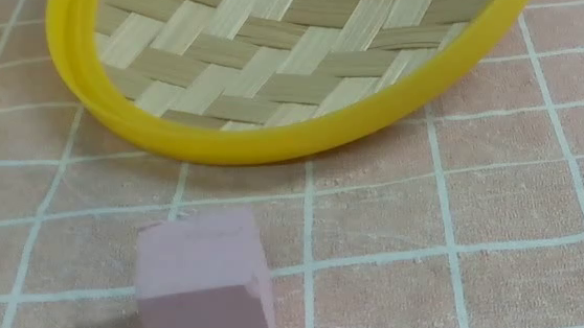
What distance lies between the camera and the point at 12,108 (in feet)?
1.415

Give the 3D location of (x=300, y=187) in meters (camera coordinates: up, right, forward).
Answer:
(-0.009, 0.003, 0.357)

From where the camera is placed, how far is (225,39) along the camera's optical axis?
42.9cm

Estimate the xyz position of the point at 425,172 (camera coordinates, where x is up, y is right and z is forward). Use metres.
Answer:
(-0.003, 0.049, 0.352)

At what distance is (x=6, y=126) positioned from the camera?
41.9 centimetres

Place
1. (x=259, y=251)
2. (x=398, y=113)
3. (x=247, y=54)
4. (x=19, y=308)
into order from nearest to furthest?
(x=259, y=251) → (x=19, y=308) → (x=398, y=113) → (x=247, y=54)

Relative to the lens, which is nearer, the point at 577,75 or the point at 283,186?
the point at 283,186

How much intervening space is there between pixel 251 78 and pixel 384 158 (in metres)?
0.073

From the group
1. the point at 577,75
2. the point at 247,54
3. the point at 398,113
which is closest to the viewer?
the point at 398,113

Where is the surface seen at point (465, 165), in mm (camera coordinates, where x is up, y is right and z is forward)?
(0, 65, 352)

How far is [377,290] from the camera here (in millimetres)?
306

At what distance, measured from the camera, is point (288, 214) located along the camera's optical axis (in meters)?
0.345

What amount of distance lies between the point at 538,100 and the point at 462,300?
116mm

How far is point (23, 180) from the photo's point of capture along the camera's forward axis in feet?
1.269

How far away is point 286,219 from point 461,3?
0.114 meters

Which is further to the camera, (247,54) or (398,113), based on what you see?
(247,54)

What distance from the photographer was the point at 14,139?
0.411 metres

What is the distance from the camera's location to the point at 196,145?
36.8 cm

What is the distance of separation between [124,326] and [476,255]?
117mm

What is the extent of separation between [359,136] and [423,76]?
0.033m

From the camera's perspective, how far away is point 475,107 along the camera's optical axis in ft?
1.251

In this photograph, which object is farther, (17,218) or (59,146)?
(59,146)

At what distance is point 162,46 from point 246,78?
0.052 metres
